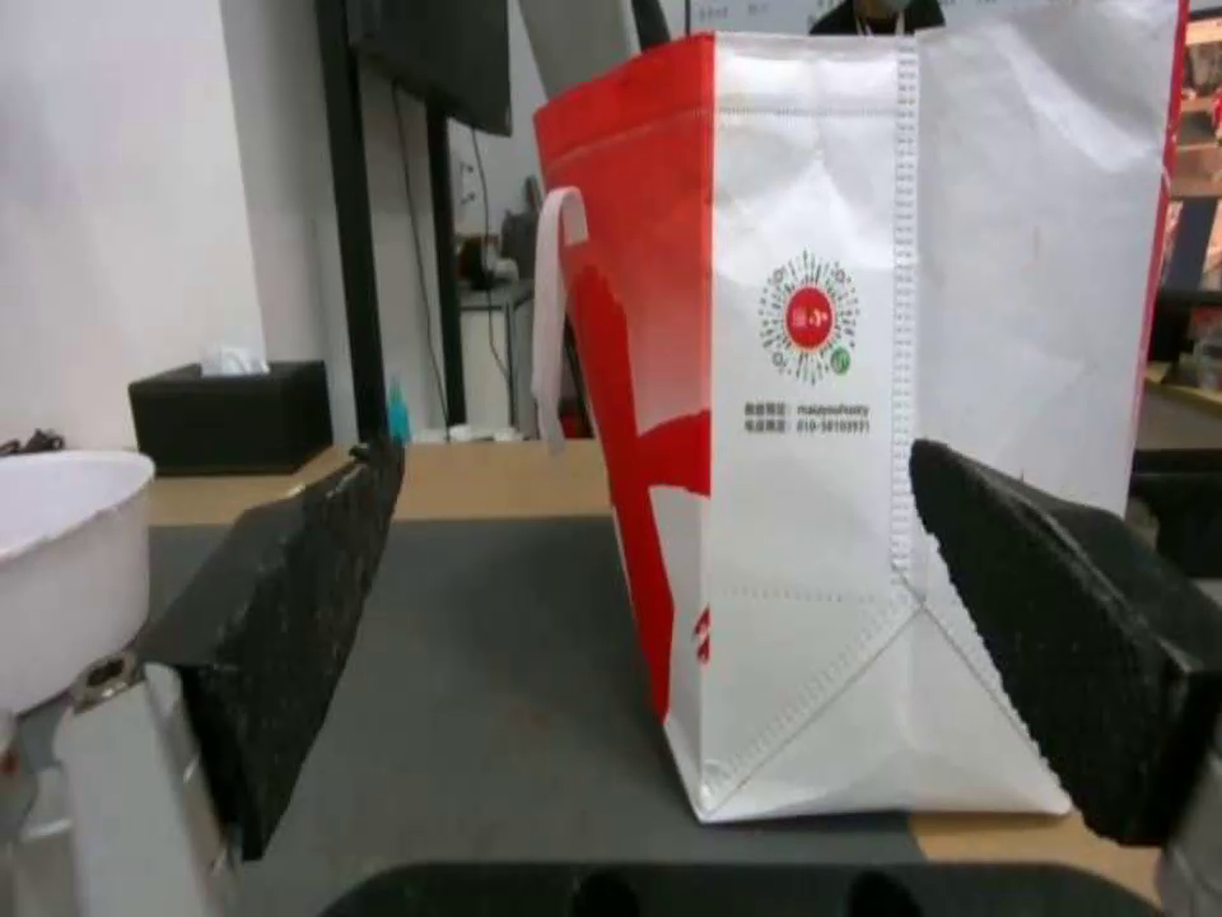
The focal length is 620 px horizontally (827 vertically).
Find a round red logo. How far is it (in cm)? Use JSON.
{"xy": [808, 313], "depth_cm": 28.8}
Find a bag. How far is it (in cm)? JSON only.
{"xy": [842, 250], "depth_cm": 28.6}
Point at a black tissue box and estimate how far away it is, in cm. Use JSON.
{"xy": [218, 424], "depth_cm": 78.2}
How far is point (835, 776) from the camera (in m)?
0.316
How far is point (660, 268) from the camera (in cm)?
30.7
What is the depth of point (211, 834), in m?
0.067
